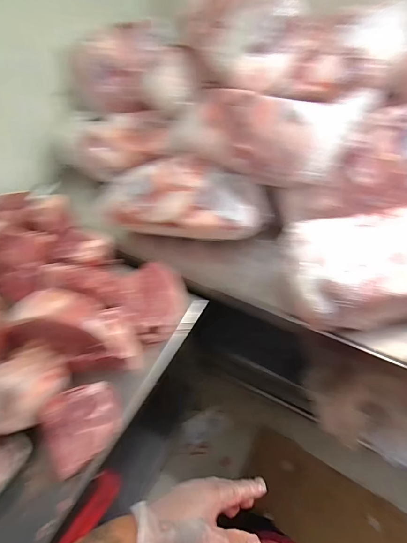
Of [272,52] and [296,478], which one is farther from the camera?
[296,478]

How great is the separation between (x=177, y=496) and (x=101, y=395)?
0.247 meters

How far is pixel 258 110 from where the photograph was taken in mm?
589

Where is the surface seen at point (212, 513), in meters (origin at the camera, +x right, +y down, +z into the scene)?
(0.009, 0.248, 0.335)

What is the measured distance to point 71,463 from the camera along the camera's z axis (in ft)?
1.679

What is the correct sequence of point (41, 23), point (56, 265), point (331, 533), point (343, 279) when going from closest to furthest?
point (343, 279), point (56, 265), point (41, 23), point (331, 533)

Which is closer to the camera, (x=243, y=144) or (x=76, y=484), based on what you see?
(x=76, y=484)

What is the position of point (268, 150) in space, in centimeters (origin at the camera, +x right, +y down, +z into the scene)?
(12.1, -22.4, 58.9)

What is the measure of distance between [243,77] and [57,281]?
1.902ft

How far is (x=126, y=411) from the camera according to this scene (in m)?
0.584

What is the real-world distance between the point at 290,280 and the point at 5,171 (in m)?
0.863

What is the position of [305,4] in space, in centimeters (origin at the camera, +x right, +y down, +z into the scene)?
(38.7, -101.2, 119.8)

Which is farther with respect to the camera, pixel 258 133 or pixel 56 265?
pixel 56 265

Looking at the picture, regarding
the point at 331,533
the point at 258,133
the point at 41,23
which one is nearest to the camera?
the point at 258,133

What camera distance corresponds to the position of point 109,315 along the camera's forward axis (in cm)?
60.9

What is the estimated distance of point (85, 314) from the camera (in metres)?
0.535

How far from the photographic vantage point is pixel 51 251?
28.76 inches

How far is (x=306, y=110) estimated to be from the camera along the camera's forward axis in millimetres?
568

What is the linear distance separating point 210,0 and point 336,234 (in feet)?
1.999

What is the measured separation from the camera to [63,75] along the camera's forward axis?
88.1cm

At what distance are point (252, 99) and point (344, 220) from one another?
11.14 inches

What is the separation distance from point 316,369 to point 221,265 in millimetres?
436

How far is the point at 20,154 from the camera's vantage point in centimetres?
91.8
